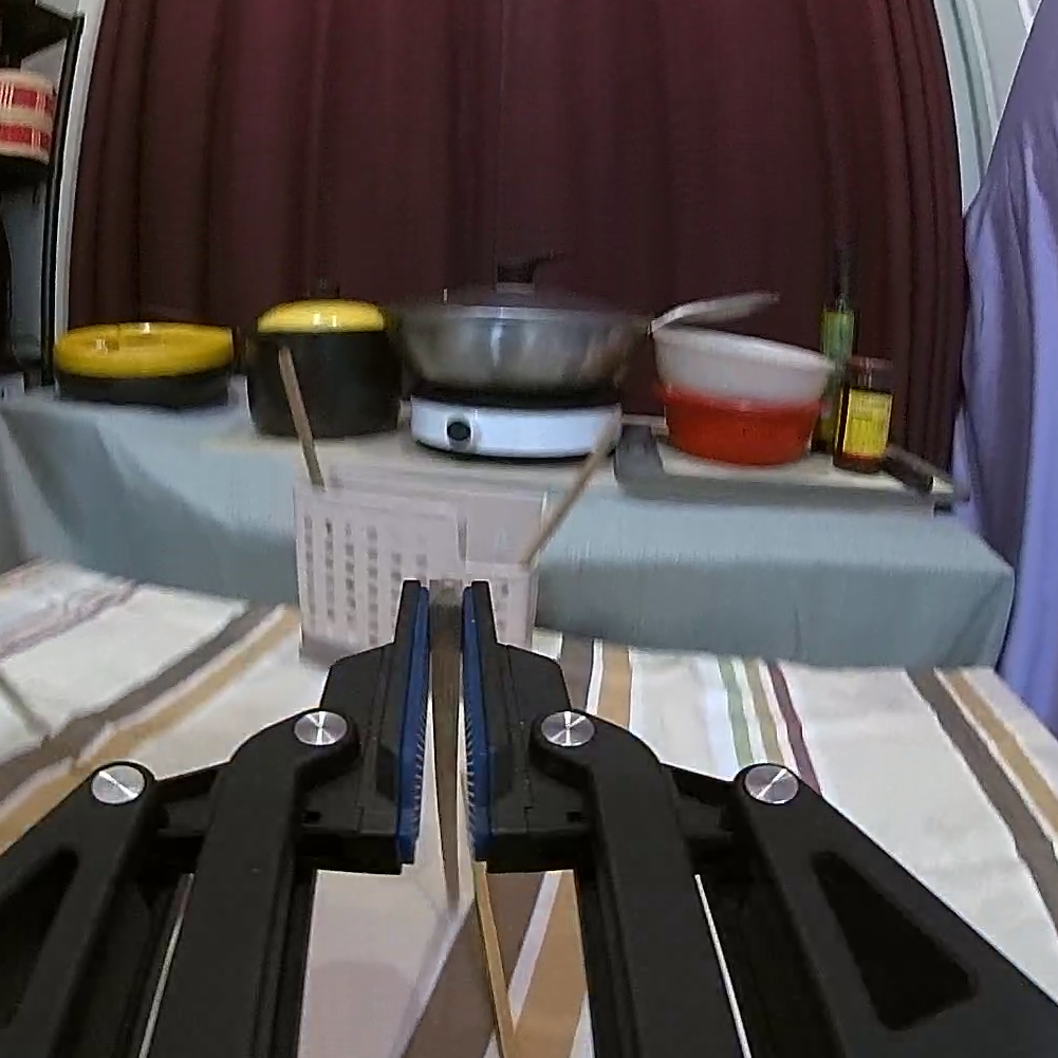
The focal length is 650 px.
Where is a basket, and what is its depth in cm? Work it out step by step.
Position in the image: (367, 534)
Opposite edges: (296, 566), (517, 561)
Apparent size = sqrt((517 - 296)^2 + (566 - 561)^2) = 221 px
Actual size ≈ 17.1 cm
Distance from the camera = focal length * actual size / apparent size = 650 * 17.1 / 221 = 50.3 cm
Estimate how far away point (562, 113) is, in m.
1.012
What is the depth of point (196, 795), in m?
0.065
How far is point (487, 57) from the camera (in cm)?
103.6
